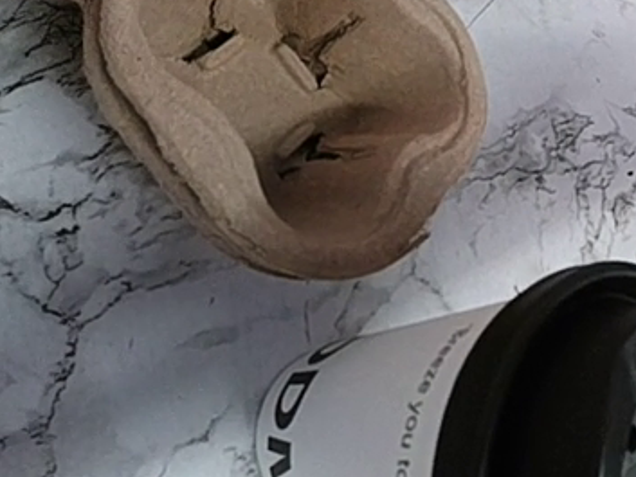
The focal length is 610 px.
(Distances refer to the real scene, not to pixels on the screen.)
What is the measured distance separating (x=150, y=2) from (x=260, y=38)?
5.2 cm

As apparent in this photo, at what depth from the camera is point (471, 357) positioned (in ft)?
0.333

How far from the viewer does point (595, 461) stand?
78mm

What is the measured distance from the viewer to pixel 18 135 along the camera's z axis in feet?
0.540

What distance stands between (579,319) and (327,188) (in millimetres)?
92

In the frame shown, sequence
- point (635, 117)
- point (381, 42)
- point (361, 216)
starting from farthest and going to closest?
1. point (635, 117)
2. point (381, 42)
3. point (361, 216)

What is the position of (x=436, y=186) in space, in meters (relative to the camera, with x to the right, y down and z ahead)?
(0.032, -0.014, 0.163)

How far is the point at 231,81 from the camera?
184mm

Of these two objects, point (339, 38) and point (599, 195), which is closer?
point (339, 38)

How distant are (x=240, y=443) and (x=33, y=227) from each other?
0.294ft

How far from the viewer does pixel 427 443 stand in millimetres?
98

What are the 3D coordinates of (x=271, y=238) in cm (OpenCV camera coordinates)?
(-1.0, 0.0, 13.7)

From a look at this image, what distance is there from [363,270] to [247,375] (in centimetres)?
6.0

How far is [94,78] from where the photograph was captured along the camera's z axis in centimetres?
13.2

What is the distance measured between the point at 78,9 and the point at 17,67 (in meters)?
0.028

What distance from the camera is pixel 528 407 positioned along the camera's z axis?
91 mm

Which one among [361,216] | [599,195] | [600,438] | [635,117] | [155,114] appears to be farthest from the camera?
[635,117]

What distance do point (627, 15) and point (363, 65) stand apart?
26.9 cm

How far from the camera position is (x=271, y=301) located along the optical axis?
19.5 cm

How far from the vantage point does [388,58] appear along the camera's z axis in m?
0.188

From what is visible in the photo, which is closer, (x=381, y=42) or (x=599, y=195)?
(x=381, y=42)

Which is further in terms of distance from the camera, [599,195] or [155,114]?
[599,195]

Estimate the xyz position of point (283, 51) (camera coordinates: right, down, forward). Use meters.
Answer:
(-0.012, -0.061, 0.192)
